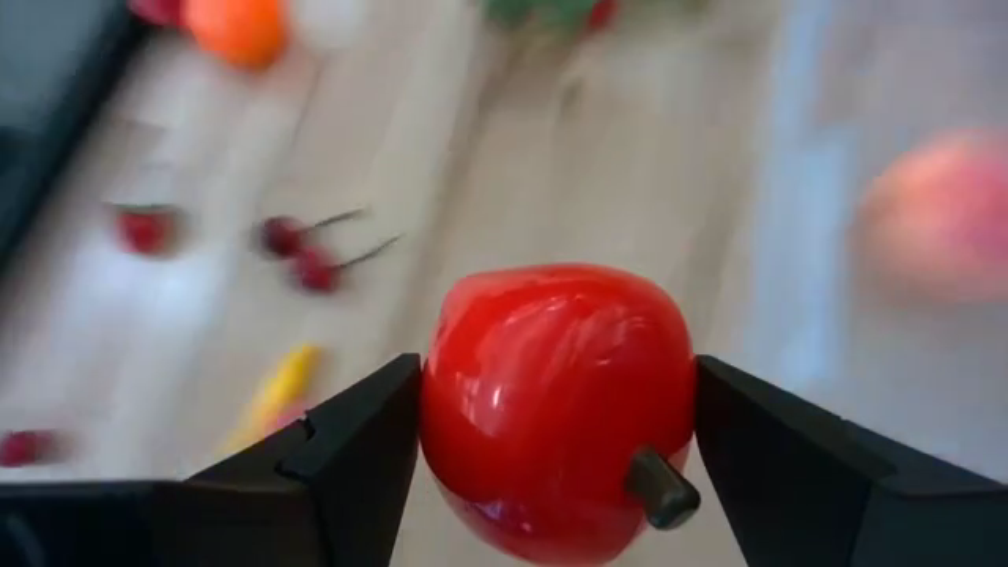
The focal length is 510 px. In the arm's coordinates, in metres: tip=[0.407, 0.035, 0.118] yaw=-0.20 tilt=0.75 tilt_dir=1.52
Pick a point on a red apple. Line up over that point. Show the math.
Red apple: at (555, 405)
Where the gripper would land: (555, 378)
Gap right in the picture ≈ 0.001 m
Gap up in the picture ≈ -0.011 m
Picture right, in the arm's axes = (cos(yaw), sin(yaw)) = (cos(-0.20), sin(-0.20)) = (0.980, -0.199)
Picture up, in the arm's axes = (-sin(yaw), cos(yaw)) = (0.199, 0.980)
Move = gap right × picture right + gap up × picture up = 0.001 × (0.980, -0.199) + (-0.011) × (0.199, 0.980) = (-0.001, -0.011) m
Goal = tip + move = (0.407, 0.035) + (-0.001, -0.011) = (0.406, 0.024) m
Distance to move = √((-0.001)² + (-0.011)²) = 0.011 m
Lined up to begin with (within 0.02 m)? 0.011 < 0.02, so yes
